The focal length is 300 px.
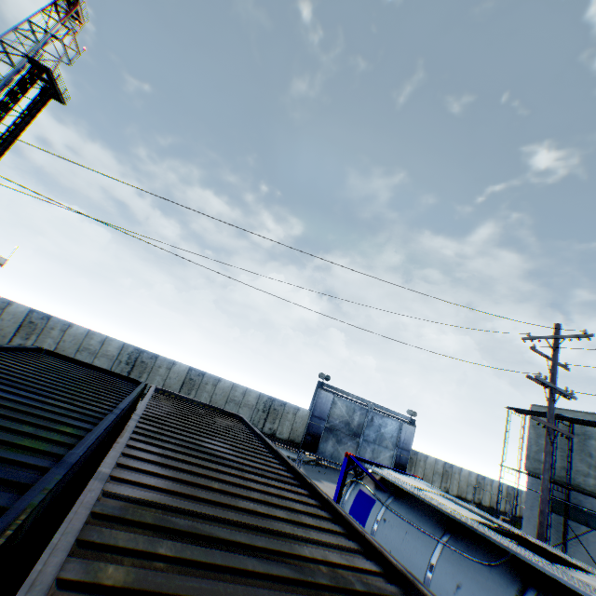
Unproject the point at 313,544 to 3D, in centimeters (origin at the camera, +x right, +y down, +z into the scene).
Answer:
(13, 211, 255)

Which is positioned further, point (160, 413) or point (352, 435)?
point (352, 435)

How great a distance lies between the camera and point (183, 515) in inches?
87.7

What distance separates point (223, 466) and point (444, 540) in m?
4.99

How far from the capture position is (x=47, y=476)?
71.4 inches

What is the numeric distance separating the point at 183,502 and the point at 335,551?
4.49ft

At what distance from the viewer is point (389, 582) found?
2.39 meters

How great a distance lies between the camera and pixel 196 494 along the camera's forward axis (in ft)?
8.54

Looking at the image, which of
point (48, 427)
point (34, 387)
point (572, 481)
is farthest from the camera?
point (572, 481)

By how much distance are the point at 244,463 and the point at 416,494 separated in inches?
180

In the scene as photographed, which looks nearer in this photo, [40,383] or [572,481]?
[40,383]

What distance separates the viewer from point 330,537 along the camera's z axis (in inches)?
108

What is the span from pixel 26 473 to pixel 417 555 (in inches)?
274

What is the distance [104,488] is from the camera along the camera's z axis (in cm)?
215

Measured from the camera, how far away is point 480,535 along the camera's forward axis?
5.64 meters

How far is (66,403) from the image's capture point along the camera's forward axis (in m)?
3.87

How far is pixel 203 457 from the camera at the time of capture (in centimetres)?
371

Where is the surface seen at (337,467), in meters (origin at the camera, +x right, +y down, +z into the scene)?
(3.50, 14.95, 26.36)

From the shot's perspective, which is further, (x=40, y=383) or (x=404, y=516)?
(x=404, y=516)

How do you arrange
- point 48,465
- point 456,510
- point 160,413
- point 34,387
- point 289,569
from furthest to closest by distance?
point 456,510, point 160,413, point 34,387, point 48,465, point 289,569

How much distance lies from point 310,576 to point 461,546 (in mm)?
5331

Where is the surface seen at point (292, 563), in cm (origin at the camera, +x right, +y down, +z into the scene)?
(-4, 190, 213)

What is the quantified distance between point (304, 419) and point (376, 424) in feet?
24.9
